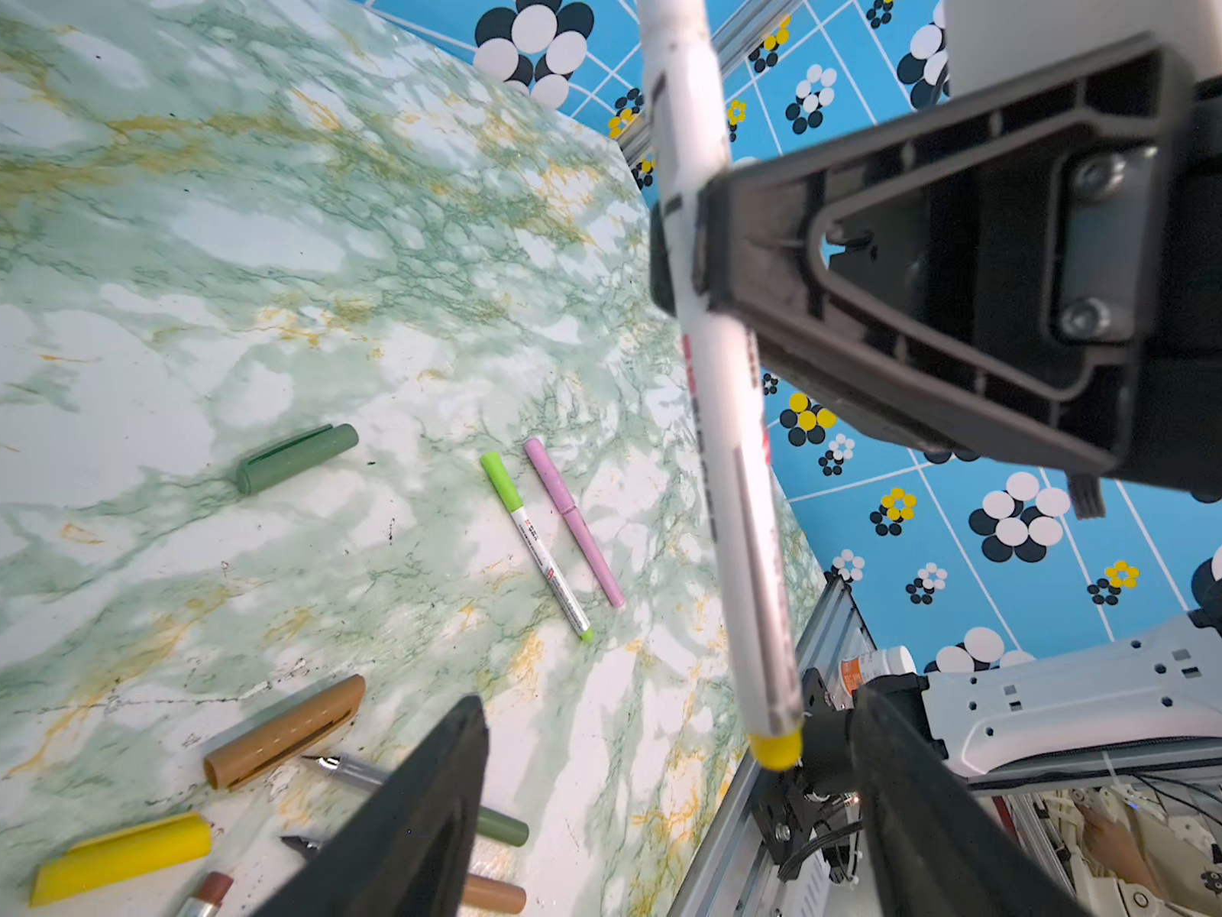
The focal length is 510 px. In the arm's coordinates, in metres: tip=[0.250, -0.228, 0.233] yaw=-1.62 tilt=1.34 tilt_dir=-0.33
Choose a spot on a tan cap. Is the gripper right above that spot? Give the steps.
Tan cap: at (302, 724)
Spot straight below the gripper: (238, 841)
Error right in the picture ~ 0.002 m
Error up in the picture ~ 0.036 m
Picture right, in the arm's axes = (cos(yaw), sin(yaw)) = (cos(-1.62), sin(-1.62)) = (-0.049, -0.999)
Picture up, in the arm's axes = (-sin(yaw), cos(yaw)) = (0.999, -0.049)
Move = error right * picture right + error up * picture up = 0.002 * (-0.049, -0.999) + 0.036 * (0.999, -0.049) = (0.036, -0.004) m
New position = tip + move = (0.250, -0.228) + (0.036, -0.004) = (0.286, -0.232) m
Distance to move = sqrt(0.036**2 + (-0.004)**2) = 0.036 m
Lined up (within 0.02 m)? 0.036 >= 0.02, so no
